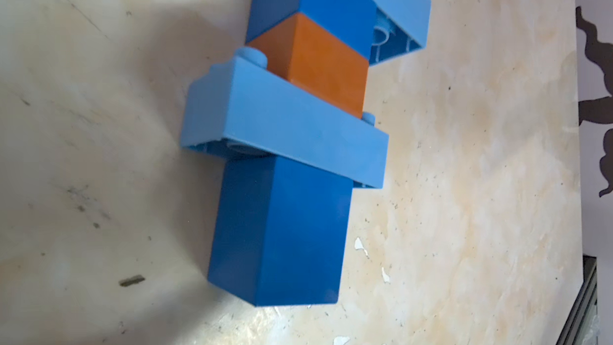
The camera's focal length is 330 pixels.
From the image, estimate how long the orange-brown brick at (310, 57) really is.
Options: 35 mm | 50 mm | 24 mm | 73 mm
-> 35 mm
